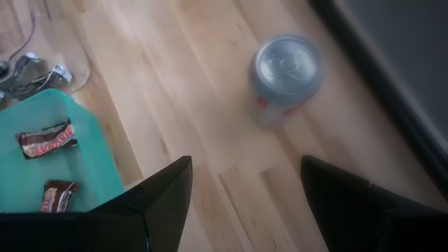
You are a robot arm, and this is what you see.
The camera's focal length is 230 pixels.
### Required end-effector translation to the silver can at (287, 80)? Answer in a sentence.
Getting the fingertips onto the silver can at (287, 80) requires moving 0.037m to the right, 0.026m up and 0.089m forward.

